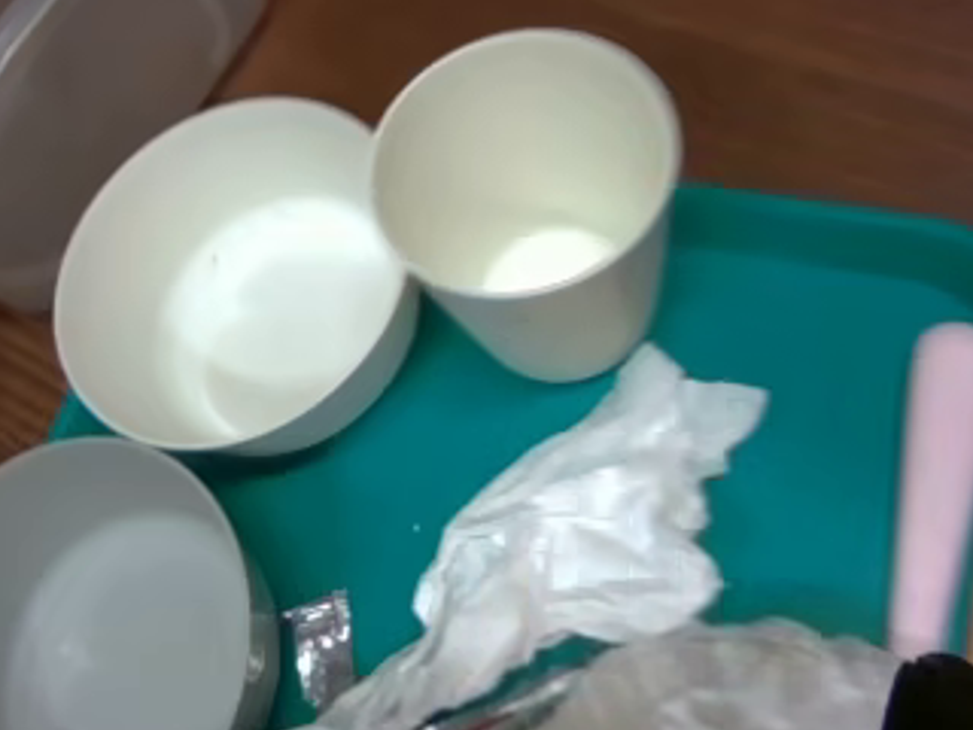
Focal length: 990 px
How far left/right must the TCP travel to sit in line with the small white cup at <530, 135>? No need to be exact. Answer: 0.03 metres right.
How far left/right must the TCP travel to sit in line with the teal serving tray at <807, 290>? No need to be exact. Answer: 0.11 metres right.
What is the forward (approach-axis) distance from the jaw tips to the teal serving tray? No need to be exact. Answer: Around 0.20 metres.
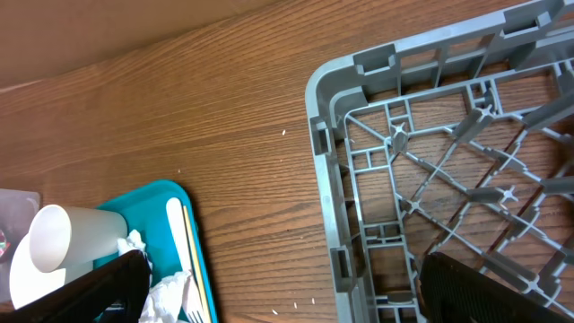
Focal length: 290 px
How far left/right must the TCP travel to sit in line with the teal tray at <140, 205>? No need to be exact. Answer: 0.20 metres left.
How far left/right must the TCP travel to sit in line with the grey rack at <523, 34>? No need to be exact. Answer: 0.16 metres right.
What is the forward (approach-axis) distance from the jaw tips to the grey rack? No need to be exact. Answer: Around 0.14 metres.
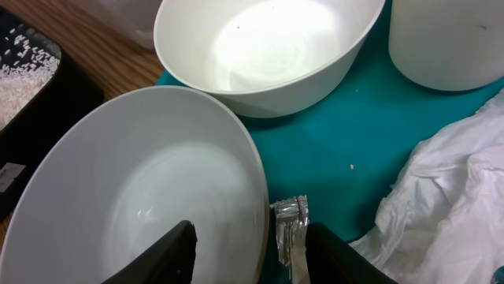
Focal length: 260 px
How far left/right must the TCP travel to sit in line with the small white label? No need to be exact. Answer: 0.16 metres left.
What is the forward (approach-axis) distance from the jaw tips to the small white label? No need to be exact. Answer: Around 0.07 metres.
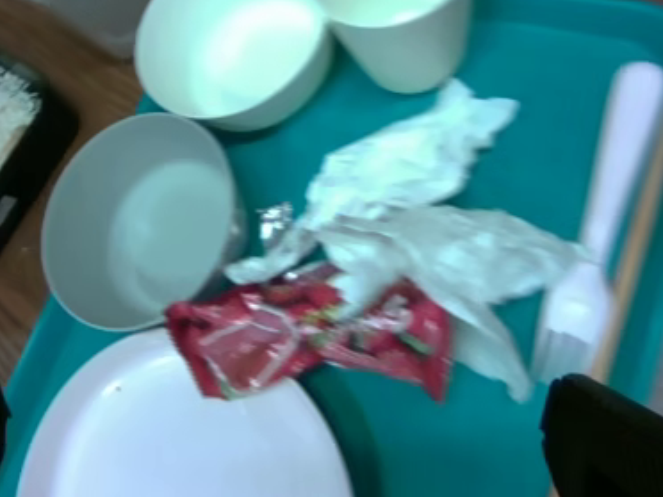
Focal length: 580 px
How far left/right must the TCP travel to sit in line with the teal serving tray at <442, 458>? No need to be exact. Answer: 0.08 metres right.
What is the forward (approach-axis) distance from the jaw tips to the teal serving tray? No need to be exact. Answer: Around 0.11 metres.
